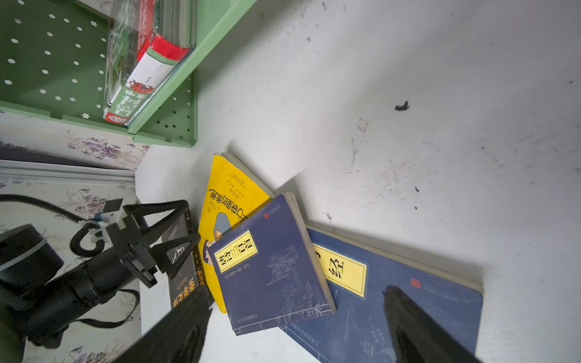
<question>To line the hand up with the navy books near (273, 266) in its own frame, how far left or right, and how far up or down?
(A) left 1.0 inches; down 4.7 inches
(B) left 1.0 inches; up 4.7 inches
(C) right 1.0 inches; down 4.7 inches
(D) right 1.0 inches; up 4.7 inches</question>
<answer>(A)</answer>
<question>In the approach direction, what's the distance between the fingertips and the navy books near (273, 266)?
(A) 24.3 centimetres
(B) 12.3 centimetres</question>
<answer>(B)</answer>
